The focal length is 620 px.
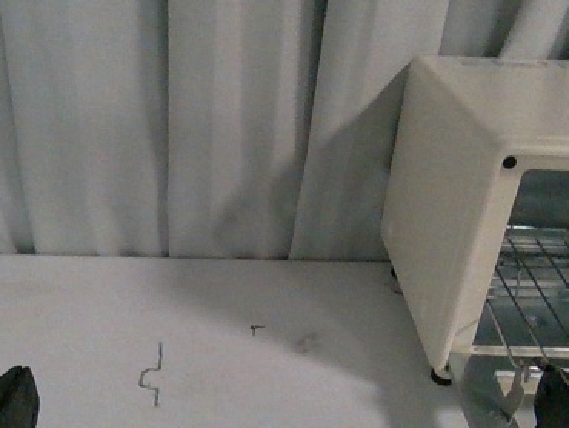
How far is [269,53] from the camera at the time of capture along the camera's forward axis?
1.620 feet

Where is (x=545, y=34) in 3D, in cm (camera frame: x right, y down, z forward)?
(20.4, -14.1, 51.5)

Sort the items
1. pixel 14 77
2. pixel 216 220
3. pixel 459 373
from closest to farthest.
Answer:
pixel 459 373, pixel 14 77, pixel 216 220

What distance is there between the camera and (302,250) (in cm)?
59.2

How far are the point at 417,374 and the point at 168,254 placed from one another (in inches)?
9.98

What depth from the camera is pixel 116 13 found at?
465 mm

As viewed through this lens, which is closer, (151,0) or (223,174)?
(151,0)

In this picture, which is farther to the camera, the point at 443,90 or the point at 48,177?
the point at 48,177

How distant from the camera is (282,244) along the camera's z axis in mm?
587

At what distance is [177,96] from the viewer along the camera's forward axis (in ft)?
1.628

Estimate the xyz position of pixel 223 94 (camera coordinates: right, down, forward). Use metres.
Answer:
(-0.050, -0.097, 0.503)

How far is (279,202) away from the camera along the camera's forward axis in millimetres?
565

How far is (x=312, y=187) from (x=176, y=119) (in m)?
0.136

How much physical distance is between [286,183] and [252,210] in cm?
4.0

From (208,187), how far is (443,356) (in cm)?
24.6

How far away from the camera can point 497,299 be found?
49.4cm

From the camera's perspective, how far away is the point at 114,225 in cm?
56.5

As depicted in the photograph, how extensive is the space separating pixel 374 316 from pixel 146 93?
0.889 ft

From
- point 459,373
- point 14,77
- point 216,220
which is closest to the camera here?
point 459,373

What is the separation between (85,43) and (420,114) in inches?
10.43

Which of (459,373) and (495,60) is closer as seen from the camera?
(459,373)

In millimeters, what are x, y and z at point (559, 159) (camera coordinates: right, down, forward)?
(153, -30, 364)

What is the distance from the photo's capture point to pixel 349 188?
56.1 cm
